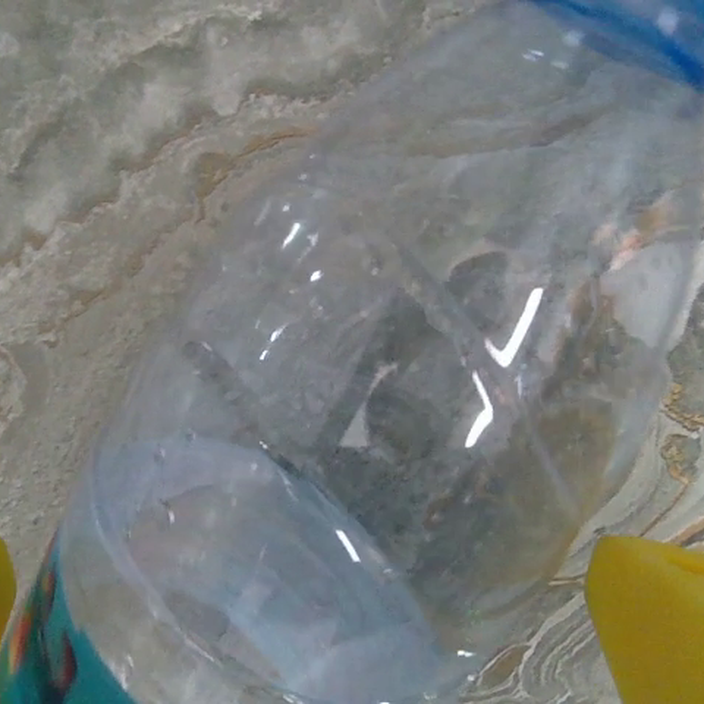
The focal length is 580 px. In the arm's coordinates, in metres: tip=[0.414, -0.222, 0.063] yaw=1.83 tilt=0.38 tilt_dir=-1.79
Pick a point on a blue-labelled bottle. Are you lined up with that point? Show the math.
Blue-labelled bottle: pixel (405, 380)
Where the gripper would land: (358, 462)
Offset right in the picture ≈ 0.010 m
Offset up in the picture ≈ 0.020 m
Picture right, in the arm's axes = (cos(yaw), sin(yaw)) = (cos(1.83), sin(1.83)) = (-0.256, 0.967)
Picture up, in the arm's axes = (-sin(yaw), cos(yaw)) = (-0.967, -0.256)
Move = offset right × picture right + offset up × picture up = 0.010 × (-0.256, 0.967) + 0.020 × (-0.967, -0.256) = (-0.022, 0.005) m
Goal = tip + move = (0.414, -0.222) + (-0.022, 0.005) = (0.392, -0.217) m
Distance to move = √((-0.022)² + 0.005²) = 0.023 m
Lined up (within 0.02 m)? 0.023 ≥ 0.02, so no
